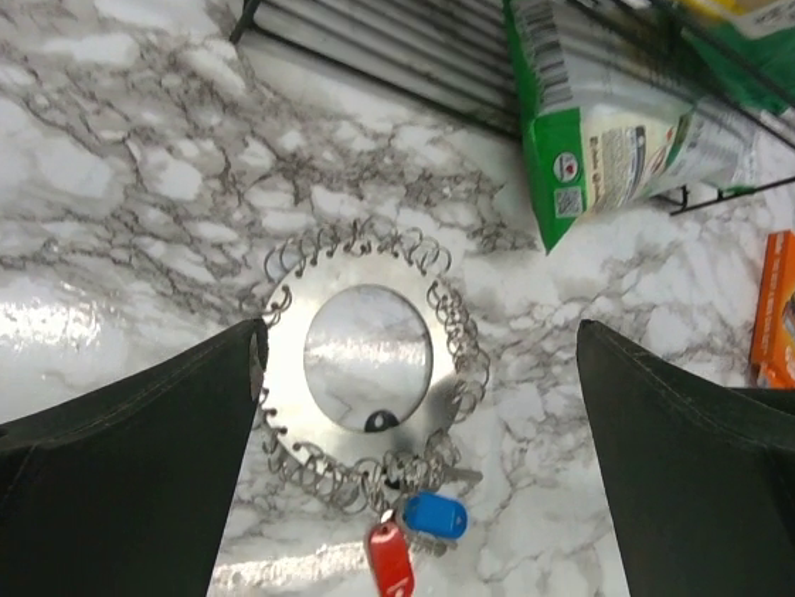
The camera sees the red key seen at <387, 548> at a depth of twelve inches.
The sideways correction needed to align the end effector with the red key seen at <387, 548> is one inch left.
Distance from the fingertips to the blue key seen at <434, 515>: nine inches.
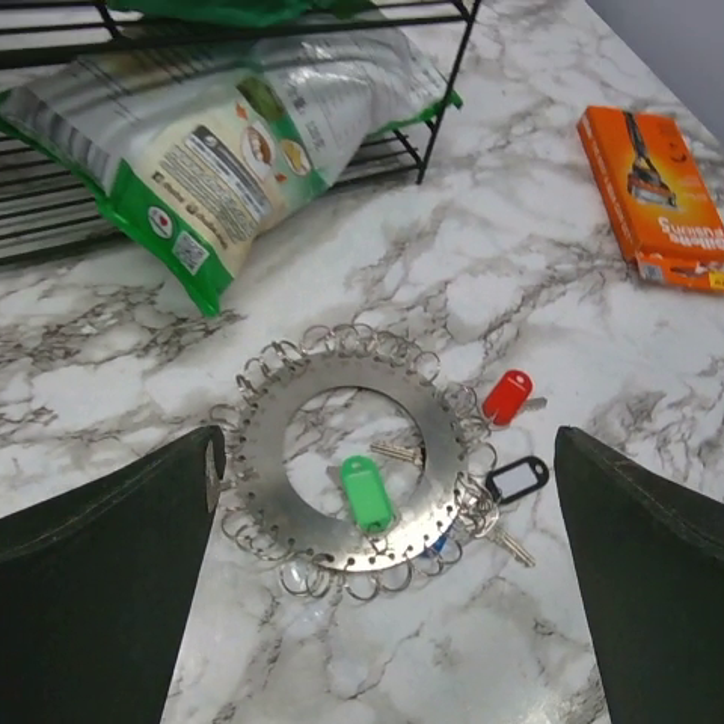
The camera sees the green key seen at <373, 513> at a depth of thirteen inches.
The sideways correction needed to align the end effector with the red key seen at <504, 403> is three inches right.
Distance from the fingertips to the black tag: ten inches.
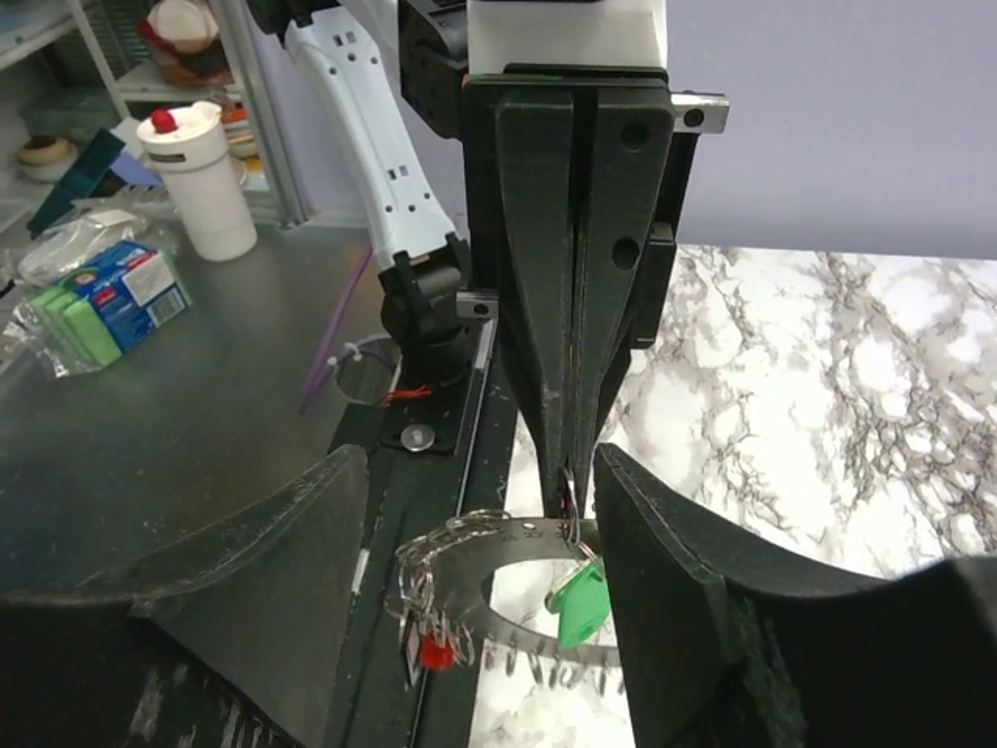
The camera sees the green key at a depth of seven inches.
